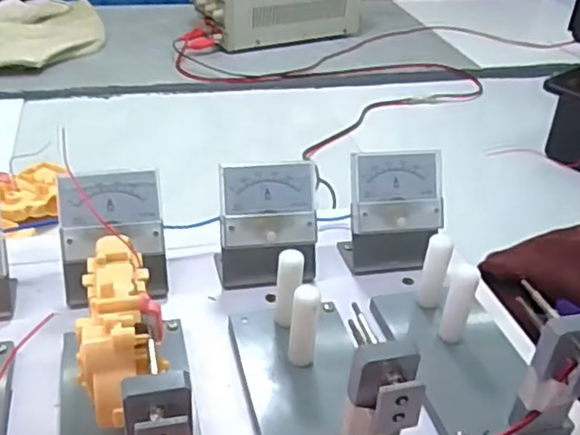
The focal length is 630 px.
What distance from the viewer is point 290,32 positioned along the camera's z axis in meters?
1.03

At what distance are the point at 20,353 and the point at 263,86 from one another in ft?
2.00

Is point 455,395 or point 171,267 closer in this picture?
point 455,395

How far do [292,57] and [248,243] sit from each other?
61.0cm

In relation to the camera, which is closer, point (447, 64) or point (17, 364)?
point (17, 364)

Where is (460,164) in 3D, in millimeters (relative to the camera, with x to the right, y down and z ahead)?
(202, -62, 754)

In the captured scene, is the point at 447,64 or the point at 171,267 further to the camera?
the point at 447,64

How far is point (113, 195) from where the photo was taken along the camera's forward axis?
15.41 inches

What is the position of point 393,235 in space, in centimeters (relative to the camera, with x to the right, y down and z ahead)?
(7.3, 1.3, 44.6)

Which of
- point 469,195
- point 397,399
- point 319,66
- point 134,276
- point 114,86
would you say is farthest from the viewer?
point 319,66

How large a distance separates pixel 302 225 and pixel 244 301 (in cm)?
6.4

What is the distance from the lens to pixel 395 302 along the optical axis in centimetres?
41.6

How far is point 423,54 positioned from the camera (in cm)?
105.1

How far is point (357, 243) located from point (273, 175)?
7.9 centimetres

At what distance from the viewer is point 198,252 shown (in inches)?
17.33

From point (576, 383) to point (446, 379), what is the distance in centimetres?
9.1

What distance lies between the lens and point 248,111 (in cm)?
82.4

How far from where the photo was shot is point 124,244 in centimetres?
32.2

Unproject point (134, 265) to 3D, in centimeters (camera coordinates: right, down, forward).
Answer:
(-8.0, 2.5, 32.1)

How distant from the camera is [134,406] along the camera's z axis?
24.6 centimetres

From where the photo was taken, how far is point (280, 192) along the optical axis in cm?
41.9

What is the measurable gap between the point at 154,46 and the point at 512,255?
2.266 feet

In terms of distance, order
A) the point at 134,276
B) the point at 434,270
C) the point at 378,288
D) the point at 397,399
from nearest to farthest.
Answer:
the point at 397,399 < the point at 134,276 < the point at 434,270 < the point at 378,288
